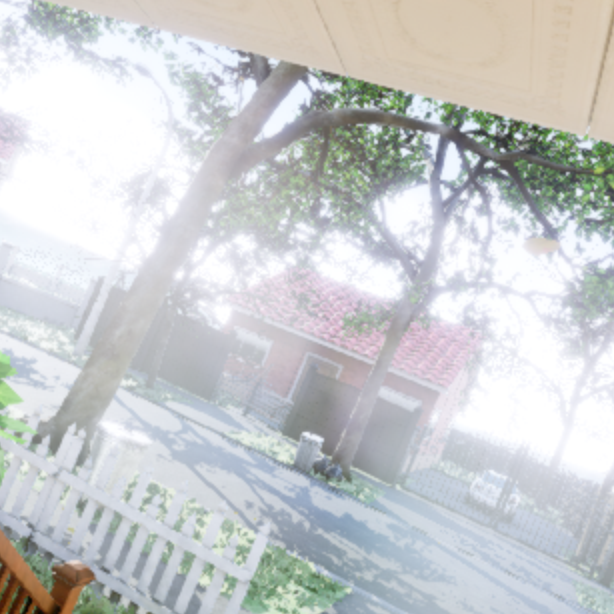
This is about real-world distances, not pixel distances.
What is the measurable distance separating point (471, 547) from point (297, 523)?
6526 millimetres

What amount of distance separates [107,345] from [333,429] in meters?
12.4

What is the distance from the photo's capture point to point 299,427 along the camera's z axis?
21.0m

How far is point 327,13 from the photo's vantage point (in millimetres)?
2403

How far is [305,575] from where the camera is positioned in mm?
8245

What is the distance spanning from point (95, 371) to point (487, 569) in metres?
9.69

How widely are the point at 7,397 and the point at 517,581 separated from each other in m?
13.2

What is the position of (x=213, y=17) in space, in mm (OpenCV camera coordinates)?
(-386, -1189, 2815)

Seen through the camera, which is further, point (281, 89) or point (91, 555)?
point (281, 89)

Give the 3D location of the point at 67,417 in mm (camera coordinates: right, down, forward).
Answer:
(-3405, 1626, 9123)

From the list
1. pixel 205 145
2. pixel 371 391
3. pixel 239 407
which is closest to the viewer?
pixel 371 391

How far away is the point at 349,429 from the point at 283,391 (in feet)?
32.4

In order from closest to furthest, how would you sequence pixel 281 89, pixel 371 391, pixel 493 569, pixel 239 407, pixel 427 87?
pixel 427 87 → pixel 281 89 → pixel 493 569 → pixel 371 391 → pixel 239 407

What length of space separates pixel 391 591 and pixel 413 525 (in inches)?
255

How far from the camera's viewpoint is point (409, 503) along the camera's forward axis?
58.8 feet

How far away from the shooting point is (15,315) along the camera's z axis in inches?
1007

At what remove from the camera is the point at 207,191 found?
955 cm

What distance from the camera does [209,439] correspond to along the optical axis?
15.9 m

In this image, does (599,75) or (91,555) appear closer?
(599,75)

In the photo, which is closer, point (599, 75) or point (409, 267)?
point (599, 75)

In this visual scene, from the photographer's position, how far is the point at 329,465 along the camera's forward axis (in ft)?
57.8

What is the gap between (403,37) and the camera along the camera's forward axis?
7.66ft

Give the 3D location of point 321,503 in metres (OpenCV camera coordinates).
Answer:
(0.32, 4.33, 13.54)
